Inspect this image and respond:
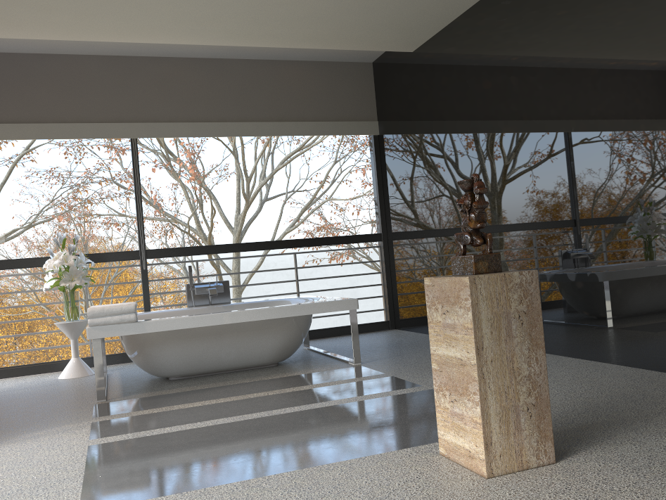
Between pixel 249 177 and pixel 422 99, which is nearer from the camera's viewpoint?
pixel 422 99

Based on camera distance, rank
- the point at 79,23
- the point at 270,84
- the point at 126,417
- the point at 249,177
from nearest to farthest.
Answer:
the point at 126,417 → the point at 79,23 → the point at 270,84 → the point at 249,177

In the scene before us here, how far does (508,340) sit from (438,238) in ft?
12.3

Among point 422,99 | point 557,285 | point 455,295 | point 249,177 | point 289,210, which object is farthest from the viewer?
point 249,177

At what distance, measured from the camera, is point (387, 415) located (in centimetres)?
312

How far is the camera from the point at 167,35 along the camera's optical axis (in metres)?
5.15

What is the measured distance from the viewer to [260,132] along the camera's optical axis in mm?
6526

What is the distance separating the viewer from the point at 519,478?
213 cm

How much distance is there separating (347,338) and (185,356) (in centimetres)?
224

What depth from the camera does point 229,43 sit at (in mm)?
5462

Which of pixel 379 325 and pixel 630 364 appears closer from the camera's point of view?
pixel 630 364

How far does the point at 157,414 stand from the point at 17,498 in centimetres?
127

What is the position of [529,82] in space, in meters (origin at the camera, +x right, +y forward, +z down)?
(1.42, 4.51, -1.20)

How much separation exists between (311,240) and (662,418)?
4.40 metres

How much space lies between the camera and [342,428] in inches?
116

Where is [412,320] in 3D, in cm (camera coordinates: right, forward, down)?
(83, 655, 74)

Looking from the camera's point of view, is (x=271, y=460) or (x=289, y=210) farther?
(x=289, y=210)

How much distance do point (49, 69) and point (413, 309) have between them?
4266 mm

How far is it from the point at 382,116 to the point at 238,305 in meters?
2.72

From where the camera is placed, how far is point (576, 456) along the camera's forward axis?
2.30 m

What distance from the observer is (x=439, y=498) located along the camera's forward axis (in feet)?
6.59

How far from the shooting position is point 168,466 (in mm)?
2585

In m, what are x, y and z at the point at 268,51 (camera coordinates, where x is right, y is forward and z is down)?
(-0.66, 6.36, -2.02)
